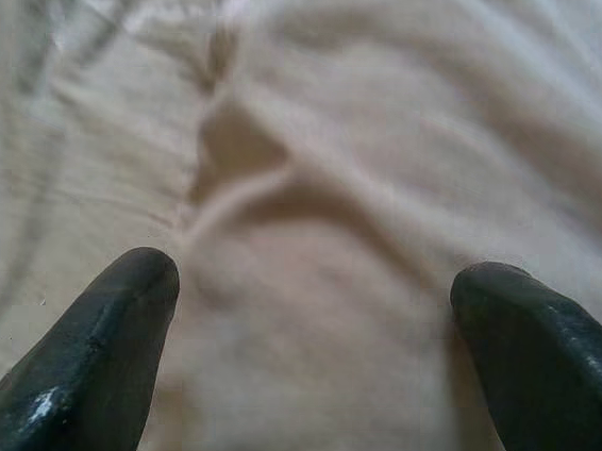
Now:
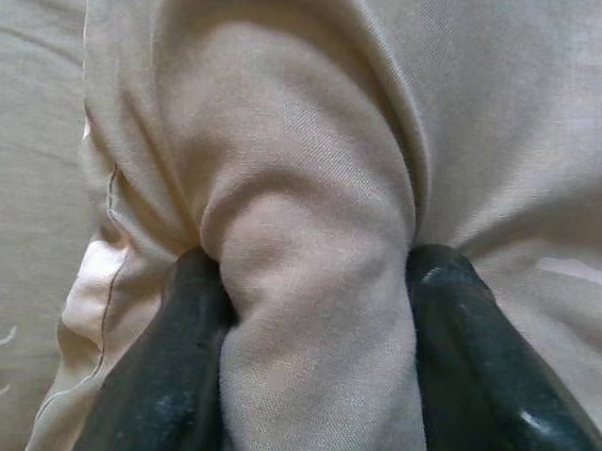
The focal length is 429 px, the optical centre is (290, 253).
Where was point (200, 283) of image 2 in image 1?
on the gripper
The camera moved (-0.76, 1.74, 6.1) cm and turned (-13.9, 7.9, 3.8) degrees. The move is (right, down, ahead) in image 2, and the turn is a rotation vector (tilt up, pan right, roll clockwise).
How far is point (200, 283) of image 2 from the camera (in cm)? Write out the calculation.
Same point in image 1: it moves with the camera, so can't triangulate
Estimated depth ≈ 7.4 cm
